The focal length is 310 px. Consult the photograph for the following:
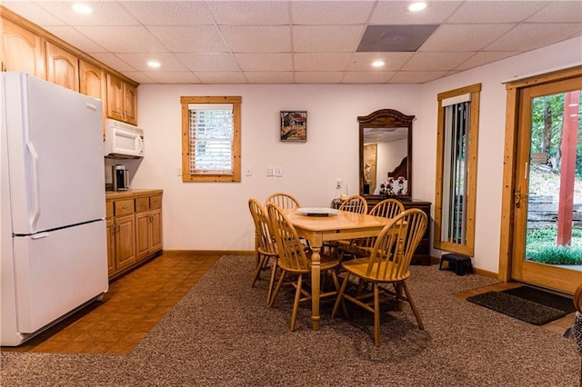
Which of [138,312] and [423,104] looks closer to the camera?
[138,312]

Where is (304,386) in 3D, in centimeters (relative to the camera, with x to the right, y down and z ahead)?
(7, 105, 166)

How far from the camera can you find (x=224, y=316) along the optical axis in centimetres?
248

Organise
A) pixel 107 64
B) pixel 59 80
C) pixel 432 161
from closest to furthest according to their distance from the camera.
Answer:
1. pixel 59 80
2. pixel 107 64
3. pixel 432 161

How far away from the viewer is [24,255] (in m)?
2.01

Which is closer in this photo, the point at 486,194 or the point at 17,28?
the point at 17,28

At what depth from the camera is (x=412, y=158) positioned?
4410mm

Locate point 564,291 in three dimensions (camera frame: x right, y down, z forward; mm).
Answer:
(2683, 960, 3002)

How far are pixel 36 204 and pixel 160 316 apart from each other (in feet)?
4.00

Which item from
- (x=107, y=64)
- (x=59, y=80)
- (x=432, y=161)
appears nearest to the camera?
(x=59, y=80)

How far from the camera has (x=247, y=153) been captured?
441 centimetres

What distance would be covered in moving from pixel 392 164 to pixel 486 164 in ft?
3.83

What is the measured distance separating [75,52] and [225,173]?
7.05 feet

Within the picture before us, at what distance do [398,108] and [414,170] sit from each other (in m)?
0.92

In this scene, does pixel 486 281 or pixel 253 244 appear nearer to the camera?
pixel 486 281

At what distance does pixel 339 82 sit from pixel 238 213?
2362 mm

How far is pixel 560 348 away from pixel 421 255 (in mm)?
1962

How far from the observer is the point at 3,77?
194 cm

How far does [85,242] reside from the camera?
250 centimetres

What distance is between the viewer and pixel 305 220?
2.68 meters

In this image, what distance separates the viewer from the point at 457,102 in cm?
386

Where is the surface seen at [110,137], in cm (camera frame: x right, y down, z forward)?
(-214, -66, 363)

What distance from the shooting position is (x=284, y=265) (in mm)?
2436
